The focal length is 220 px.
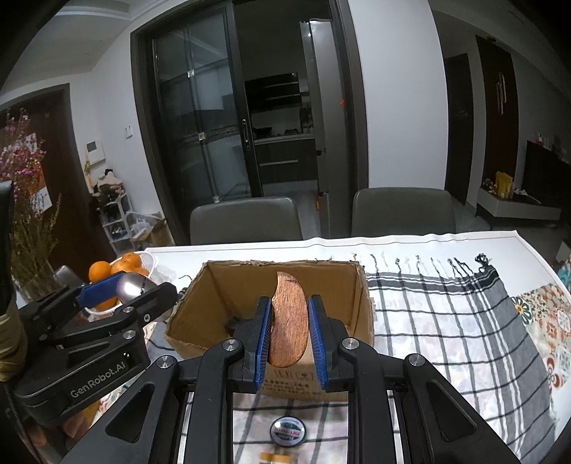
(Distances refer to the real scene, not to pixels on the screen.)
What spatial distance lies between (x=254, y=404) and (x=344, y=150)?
153.6 centimetres

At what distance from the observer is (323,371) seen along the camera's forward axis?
70 millimetres

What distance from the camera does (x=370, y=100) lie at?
3.327 feet

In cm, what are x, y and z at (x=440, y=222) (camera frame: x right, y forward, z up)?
(48.8, 58.1, 7.5)

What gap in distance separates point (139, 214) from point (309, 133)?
8.361 ft

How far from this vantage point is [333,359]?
7.2cm

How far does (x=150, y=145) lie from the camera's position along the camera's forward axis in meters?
1.26

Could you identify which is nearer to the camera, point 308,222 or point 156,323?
point 156,323

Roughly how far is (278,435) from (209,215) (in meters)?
0.62

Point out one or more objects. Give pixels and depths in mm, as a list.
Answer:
- checked cloth [446,321]: 321 mm

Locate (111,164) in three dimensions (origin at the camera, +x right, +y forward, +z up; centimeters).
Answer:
(-152.6, 133.3, 70.5)

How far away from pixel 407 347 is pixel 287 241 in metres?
0.43

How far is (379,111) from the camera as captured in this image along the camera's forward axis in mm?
1042

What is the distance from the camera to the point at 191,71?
3.448ft

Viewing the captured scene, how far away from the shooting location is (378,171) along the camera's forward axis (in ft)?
4.12

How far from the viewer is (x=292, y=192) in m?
3.14

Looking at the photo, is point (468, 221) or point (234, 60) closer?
point (234, 60)

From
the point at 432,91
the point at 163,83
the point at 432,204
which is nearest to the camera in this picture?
the point at 432,204
